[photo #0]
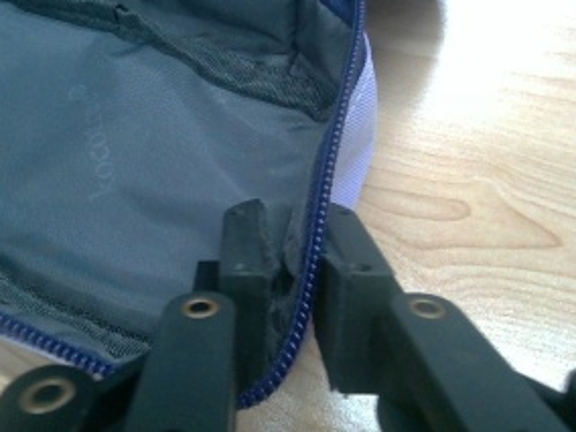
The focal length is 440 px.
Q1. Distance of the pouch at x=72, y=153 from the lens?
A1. 11.0 centimetres

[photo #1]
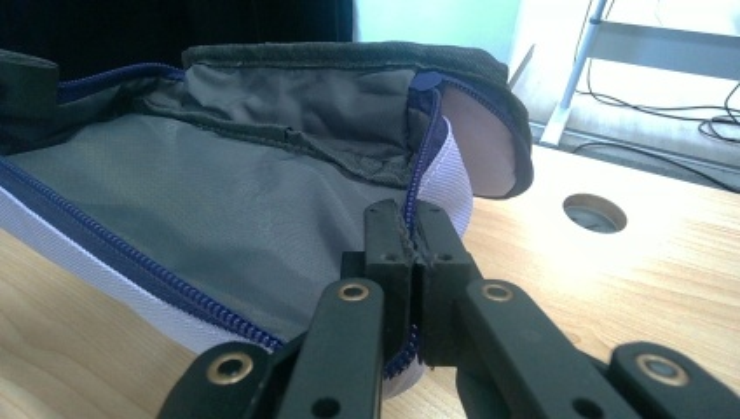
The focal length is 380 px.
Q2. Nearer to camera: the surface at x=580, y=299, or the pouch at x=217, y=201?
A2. the pouch at x=217, y=201

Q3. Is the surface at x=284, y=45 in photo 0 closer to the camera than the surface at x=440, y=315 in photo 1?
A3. no

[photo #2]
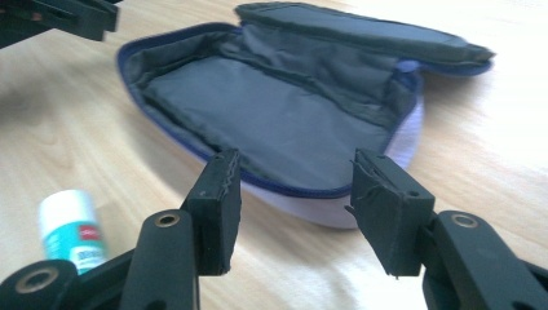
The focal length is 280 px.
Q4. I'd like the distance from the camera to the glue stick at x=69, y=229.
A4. 14.0 centimetres

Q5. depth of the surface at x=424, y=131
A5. 19.0 centimetres

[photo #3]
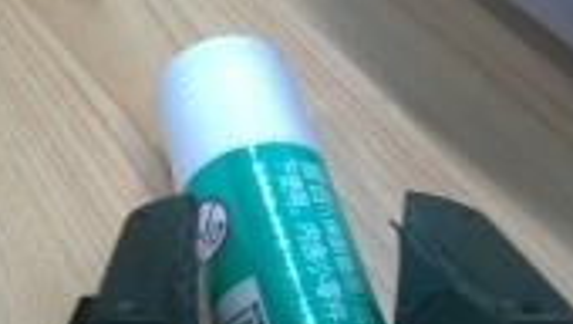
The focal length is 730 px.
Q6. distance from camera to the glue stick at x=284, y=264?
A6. 9.3 centimetres

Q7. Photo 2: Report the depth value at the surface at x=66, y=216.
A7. 14.5 centimetres

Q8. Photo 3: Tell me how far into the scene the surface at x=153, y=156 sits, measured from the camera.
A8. 14.5 centimetres

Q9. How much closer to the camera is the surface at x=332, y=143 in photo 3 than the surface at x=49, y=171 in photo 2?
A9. 5.8 centimetres

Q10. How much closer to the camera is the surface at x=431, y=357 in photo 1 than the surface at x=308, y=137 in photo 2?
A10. 10.7 centimetres

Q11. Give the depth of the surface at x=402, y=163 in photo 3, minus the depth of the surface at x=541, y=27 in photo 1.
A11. -189.8 centimetres

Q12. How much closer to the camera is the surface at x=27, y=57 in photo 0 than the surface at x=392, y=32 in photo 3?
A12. 3.1 centimetres

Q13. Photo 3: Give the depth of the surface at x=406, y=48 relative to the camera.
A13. 16.2 centimetres

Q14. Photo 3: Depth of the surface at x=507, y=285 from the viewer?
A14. 7.7 centimetres

